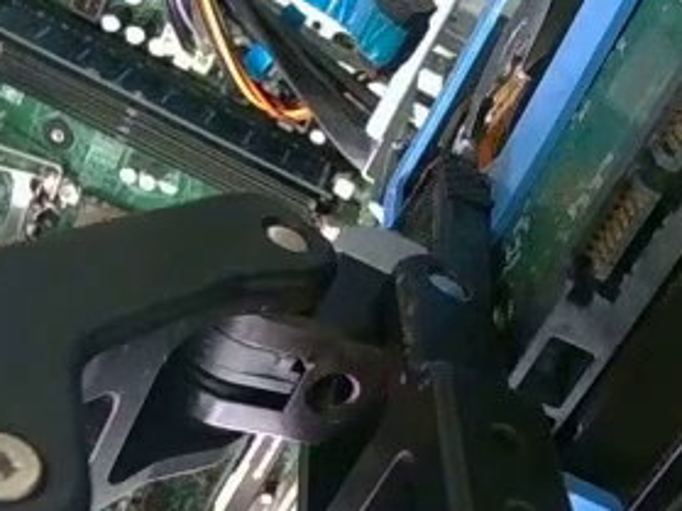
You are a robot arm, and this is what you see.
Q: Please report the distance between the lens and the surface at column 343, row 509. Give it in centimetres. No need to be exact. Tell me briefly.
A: From the lens, the surface at column 343, row 509 is about 10 cm away.
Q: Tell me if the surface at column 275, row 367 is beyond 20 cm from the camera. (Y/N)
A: N
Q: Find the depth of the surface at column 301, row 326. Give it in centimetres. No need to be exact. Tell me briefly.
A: The surface at column 301, row 326 has a depth from the camera of 10 cm.
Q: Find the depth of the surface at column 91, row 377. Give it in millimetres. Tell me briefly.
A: Along the camera's viewing axis, the surface at column 91, row 377 is 85 mm out.
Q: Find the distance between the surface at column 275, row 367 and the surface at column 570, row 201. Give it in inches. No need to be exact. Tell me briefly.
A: Straight-line distance, the surface at column 275, row 367 to the surface at column 570, row 201: 2 in.
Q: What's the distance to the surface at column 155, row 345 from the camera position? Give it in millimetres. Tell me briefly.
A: The camera sees the surface at column 155, row 345 at a depth of 92 mm.
